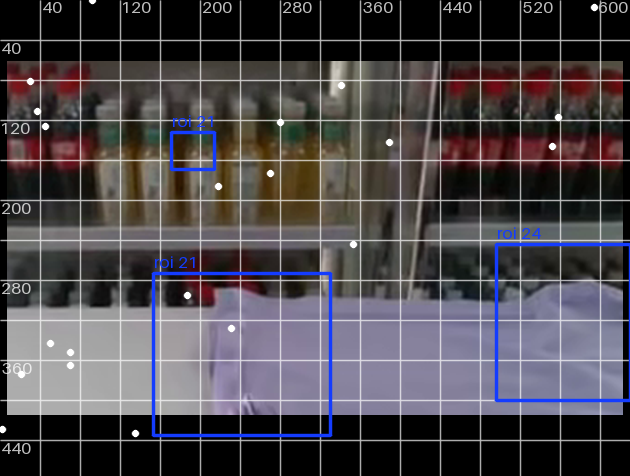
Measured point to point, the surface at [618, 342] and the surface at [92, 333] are 0.397 meters apart.
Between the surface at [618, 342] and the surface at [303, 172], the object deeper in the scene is the surface at [303, 172].
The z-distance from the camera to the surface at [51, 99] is 0.933 meters.
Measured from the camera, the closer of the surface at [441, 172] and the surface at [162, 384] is the surface at [162, 384].
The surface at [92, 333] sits 0.434 meters from the camera.
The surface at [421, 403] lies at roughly 0.383 meters from the camera.
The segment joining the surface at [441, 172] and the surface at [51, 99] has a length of 0.653 meters.
